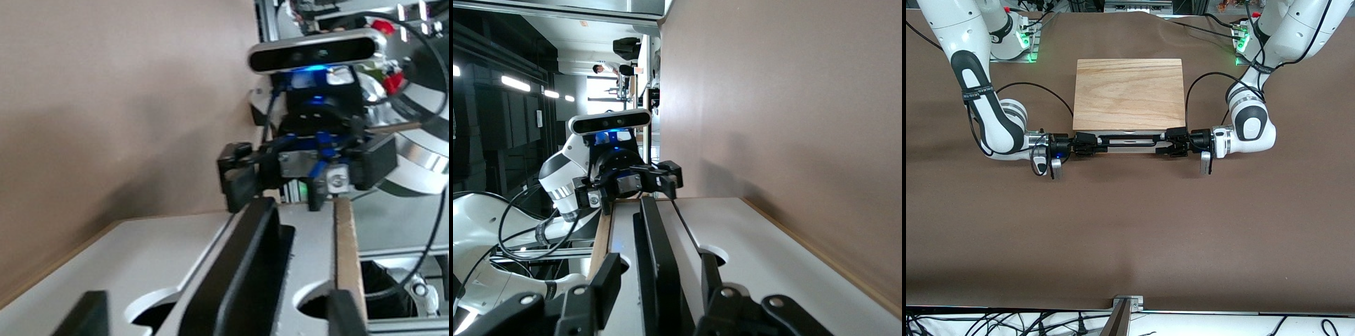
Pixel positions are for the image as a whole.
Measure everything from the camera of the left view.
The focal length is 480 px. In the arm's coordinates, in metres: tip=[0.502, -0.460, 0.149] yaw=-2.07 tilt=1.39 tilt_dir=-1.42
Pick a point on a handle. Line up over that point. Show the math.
Handle: pixel (249, 282)
Where the gripper would land: (218, 308)
Error right in the picture ≈ 0.027 m
Error up in the picture ≈ 0.015 m
Picture right, in the arm's axes = (cos(yaw), sin(yaw)) = (cos(-2.07), sin(-2.07)) = (-0.479, -0.878)
Picture up, in the arm's axes = (-sin(yaw), cos(yaw)) = (0.878, -0.479)
Move = error right · picture right + error up · picture up = 0.027 · (-0.479, -0.878) + 0.015 · (0.878, -0.479) = (0.000, -0.031) m
Target = tip + move = (0.502, -0.460) + (0.000, -0.031) = (0.502, -0.491) m
Length of the move = √(0.000² + (-0.031)²) = 0.031 m
Already lined up (within 0.02 m)? 0.031 ≥ 0.02, so no
